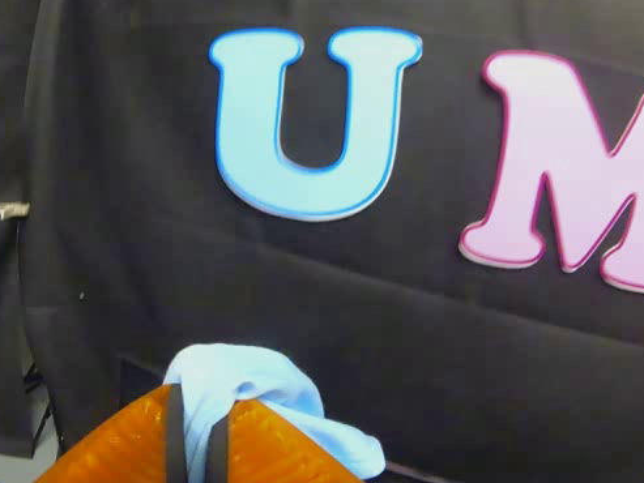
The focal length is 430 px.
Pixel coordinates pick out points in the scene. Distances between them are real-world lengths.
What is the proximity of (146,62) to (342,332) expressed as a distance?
2.166 feet

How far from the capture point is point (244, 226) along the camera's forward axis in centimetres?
69.5

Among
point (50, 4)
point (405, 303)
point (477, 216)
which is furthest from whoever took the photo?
point (50, 4)

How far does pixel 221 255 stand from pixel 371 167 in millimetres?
310

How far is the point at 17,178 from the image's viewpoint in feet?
2.676

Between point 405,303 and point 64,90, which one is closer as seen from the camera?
point 405,303

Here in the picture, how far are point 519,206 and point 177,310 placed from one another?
2.078ft

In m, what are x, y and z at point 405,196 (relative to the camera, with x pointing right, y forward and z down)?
(0.120, 0.597, -0.070)

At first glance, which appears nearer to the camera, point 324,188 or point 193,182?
point 324,188

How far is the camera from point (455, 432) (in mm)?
628

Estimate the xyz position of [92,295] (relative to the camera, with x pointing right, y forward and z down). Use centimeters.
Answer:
(-51.7, 87.3, 15.3)

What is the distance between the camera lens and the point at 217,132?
675 millimetres

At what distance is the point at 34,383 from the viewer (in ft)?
3.302

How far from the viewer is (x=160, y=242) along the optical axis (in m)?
0.765

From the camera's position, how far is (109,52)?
71.6cm

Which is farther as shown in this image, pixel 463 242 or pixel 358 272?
pixel 358 272

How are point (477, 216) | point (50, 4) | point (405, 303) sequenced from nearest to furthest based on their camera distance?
point (477, 216), point (405, 303), point (50, 4)

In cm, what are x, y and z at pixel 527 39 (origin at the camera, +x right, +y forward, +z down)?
(30.7, 47.9, -29.6)

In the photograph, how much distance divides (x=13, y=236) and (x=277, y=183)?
2.327ft

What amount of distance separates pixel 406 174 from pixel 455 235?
0.389 ft

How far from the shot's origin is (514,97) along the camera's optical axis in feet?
1.670

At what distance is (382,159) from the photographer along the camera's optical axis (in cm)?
59.6

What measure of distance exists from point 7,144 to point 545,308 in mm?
1126
